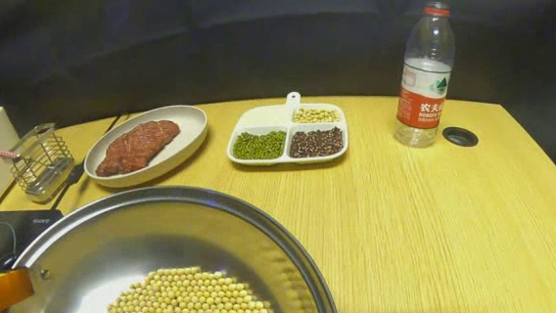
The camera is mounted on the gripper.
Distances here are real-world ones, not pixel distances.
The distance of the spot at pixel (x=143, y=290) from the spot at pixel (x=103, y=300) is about 4.0 centimeters.
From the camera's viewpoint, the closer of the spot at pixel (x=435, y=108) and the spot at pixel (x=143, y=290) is the spot at pixel (x=143, y=290).
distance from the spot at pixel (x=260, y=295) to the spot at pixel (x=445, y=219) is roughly 18.8 centimeters
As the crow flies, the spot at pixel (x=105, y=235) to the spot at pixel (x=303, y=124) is 28.4 centimeters.
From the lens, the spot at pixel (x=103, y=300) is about 20.1 centimeters away.
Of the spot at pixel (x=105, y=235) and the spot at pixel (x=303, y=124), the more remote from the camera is the spot at pixel (x=303, y=124).
